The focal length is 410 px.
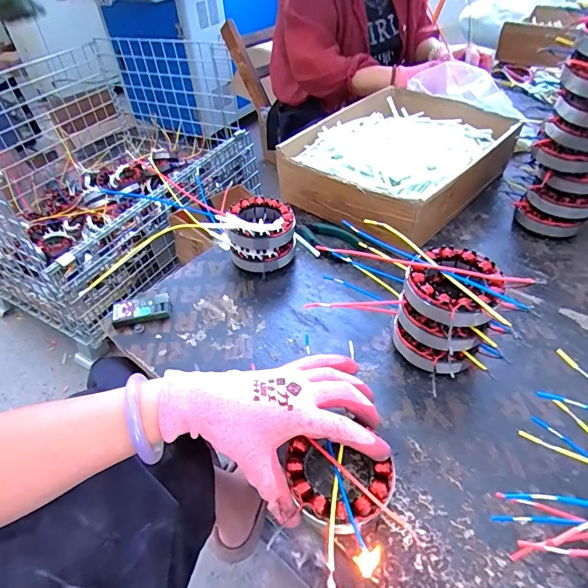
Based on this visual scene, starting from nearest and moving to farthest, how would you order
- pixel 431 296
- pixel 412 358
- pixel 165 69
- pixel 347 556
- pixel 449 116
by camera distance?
1. pixel 347 556
2. pixel 431 296
3. pixel 412 358
4. pixel 449 116
5. pixel 165 69

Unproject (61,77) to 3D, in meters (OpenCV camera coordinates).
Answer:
(-0.834, -0.774, 1.436)

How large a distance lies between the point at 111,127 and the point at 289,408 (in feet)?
5.66

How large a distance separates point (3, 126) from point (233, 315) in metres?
1.30

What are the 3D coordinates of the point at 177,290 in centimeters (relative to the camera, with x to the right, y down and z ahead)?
(-15.0, -0.5, 52.3)

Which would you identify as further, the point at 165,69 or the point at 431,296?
the point at 165,69

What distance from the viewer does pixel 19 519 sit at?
0.30 meters

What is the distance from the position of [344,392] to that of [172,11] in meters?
1.77

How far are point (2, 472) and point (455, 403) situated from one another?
1.242ft

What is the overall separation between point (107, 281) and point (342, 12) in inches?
33.31

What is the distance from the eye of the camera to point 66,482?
0.982ft

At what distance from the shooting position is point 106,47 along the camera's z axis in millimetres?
1399

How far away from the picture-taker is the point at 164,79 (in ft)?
4.44

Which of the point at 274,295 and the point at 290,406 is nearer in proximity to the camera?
the point at 290,406

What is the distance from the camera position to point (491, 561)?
30.6 centimetres

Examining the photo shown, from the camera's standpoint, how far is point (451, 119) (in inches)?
27.94

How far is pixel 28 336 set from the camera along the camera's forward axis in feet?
4.04

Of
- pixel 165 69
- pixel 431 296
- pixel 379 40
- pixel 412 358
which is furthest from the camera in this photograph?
pixel 165 69

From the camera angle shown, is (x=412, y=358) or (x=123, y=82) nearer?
(x=412, y=358)

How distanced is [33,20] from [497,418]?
1672 mm

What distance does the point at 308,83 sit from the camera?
0.91 metres

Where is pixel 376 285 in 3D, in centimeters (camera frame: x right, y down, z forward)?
(10.2, -1.0, 51.4)

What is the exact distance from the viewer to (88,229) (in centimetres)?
111.1
